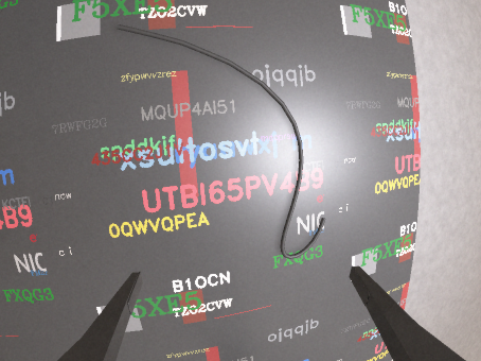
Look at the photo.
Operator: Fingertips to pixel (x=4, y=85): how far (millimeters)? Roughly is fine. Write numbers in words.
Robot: three hundred fifty millimetres
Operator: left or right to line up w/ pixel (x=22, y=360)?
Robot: left
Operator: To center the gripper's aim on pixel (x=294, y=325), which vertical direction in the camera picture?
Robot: down
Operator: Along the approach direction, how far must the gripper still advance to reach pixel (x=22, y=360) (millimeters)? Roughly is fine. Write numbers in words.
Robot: one hundred three millimetres
